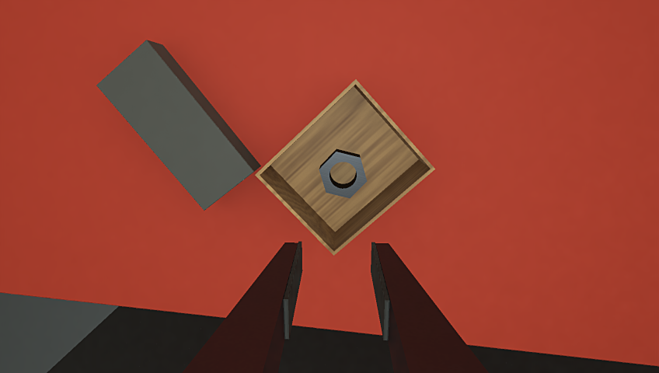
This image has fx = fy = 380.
> Forward gap along the gripper's pointing direction between gripper tips and the block at 178,123?
(A) 215 millimetres
(B) 422 millimetres
(C) 110 millimetres
(D) 826 millimetres
(A) 215 millimetres
> Determine the lateral and vertical displacement of the end effector required to align it with the spot at 198,283 in the gripper's own frame.
(A) 143 millimetres right, then 140 millimetres down
(B) 143 millimetres left, then 140 millimetres down
(C) 143 millimetres right, then 140 millimetres up
(D) 143 millimetres left, then 140 millimetres up
(B) 143 millimetres left, then 140 millimetres down
> How much lateral travel brings the tool tip in line with the block at 178,123?
(A) 137 millimetres left
(B) 137 millimetres right
(A) 137 millimetres left
> vertical gripper-frame offset to the block at 178,123?
(A) 26 millimetres down
(B) 26 millimetres up
(B) 26 millimetres up
> Give me the depth of the bin at 352,136.
(A) 356 millimetres
(B) 162 millimetres
(A) 356 millimetres
> How far ahead of the fingertips, in the direction they point, is the spot at 198,283?
(A) 32 millimetres
(B) 124 millimetres
(C) 64 millimetres
(D) 243 millimetres
(D) 243 millimetres
